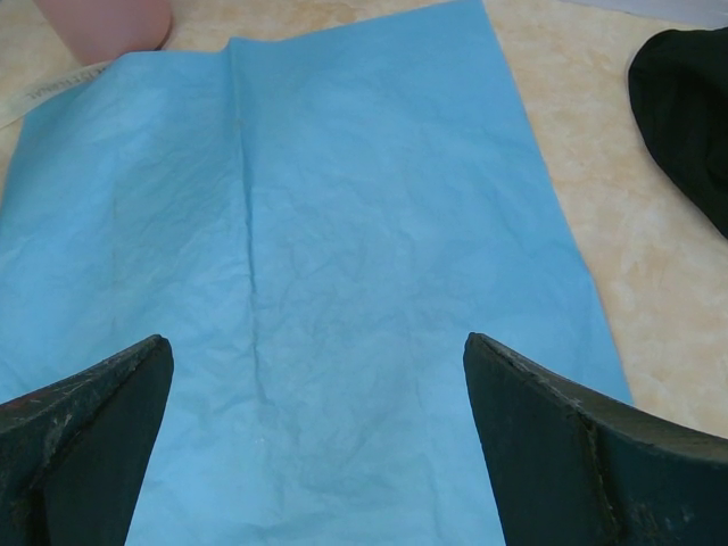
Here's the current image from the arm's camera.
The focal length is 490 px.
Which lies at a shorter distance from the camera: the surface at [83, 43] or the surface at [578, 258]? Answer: the surface at [578, 258]
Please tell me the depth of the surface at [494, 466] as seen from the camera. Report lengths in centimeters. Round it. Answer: 13 cm
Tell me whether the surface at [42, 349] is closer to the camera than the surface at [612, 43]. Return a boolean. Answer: true
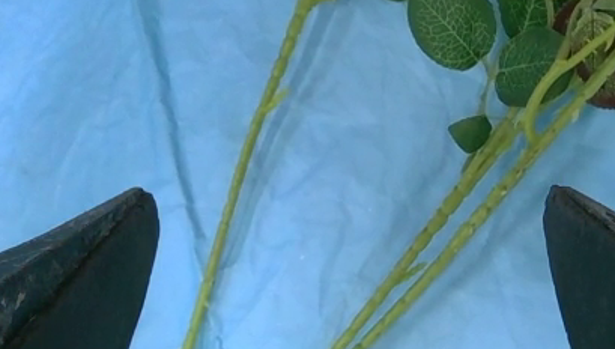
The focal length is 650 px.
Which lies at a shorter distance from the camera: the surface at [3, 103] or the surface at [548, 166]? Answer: the surface at [548, 166]
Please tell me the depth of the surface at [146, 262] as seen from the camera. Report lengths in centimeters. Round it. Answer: 15 cm
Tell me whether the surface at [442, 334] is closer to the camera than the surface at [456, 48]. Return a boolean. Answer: false
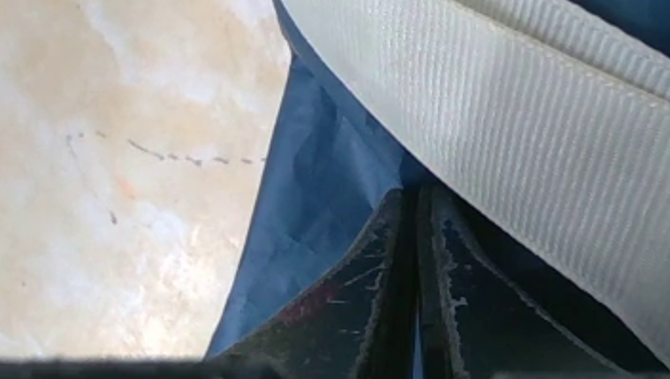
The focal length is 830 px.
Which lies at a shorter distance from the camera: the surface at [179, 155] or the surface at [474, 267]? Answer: the surface at [474, 267]
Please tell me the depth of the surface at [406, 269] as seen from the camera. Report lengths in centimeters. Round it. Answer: 11 cm
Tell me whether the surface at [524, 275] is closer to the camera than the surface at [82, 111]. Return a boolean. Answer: true
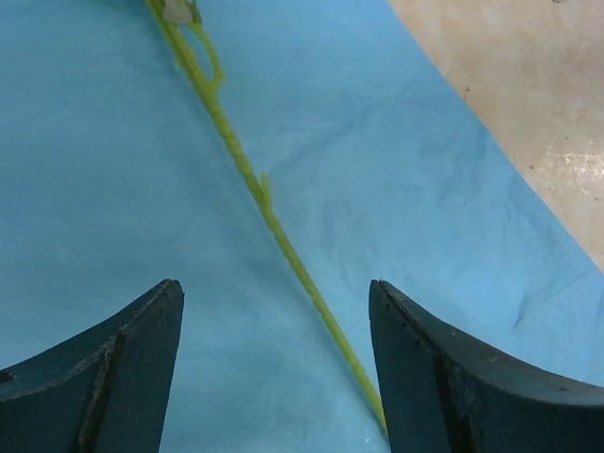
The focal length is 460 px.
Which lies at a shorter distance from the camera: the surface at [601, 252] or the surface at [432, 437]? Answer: the surface at [432, 437]
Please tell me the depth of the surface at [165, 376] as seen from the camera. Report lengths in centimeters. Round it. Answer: 13 cm
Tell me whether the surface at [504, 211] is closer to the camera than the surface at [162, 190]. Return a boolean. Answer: false
